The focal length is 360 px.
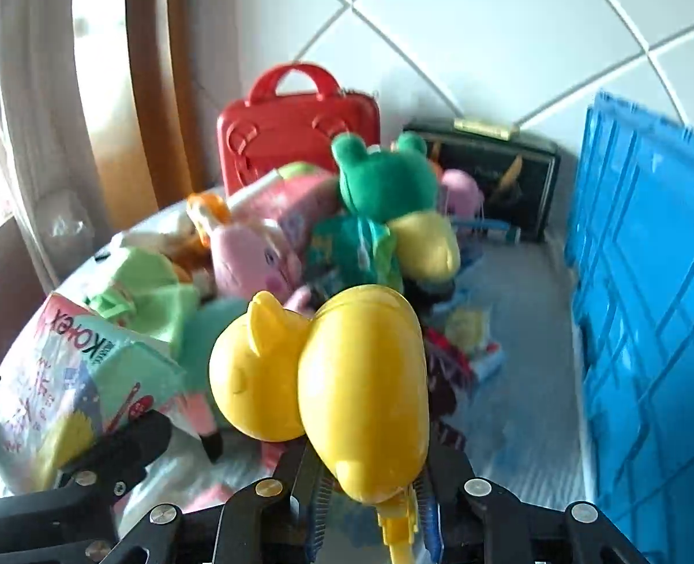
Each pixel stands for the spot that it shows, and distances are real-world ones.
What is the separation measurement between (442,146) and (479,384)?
38.8cm

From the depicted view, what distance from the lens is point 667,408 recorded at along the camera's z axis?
124 millimetres

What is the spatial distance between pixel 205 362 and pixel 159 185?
2.596 ft

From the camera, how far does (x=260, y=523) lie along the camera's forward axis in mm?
59

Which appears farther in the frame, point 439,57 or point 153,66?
point 153,66

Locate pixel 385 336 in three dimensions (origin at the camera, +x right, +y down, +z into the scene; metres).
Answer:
(0.008, 0.011, 0.074)

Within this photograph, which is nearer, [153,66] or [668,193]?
[668,193]

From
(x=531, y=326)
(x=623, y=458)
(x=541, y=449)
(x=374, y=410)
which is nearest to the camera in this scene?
(x=374, y=410)

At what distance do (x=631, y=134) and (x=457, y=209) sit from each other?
31.4 cm

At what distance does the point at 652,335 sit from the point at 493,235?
16.77 inches

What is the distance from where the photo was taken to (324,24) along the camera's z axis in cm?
59.7

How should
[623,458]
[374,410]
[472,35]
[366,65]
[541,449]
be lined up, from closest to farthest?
[374,410] → [623,458] → [541,449] → [472,35] → [366,65]

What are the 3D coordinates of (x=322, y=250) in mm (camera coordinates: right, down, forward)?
(-26, -33, 373)

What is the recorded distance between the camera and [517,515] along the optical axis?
0.181 feet

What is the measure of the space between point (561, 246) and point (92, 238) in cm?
149.7

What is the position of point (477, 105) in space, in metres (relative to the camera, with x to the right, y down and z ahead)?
(0.238, -0.343, 0.590)

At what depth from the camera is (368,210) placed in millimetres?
365

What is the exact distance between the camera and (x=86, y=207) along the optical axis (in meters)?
1.169

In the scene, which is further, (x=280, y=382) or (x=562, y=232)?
(x=562, y=232)

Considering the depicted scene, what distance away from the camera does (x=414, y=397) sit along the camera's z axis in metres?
0.074

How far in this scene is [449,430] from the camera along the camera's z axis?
236 millimetres

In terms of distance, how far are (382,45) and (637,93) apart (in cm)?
49.3

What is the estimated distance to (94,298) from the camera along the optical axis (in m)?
0.262
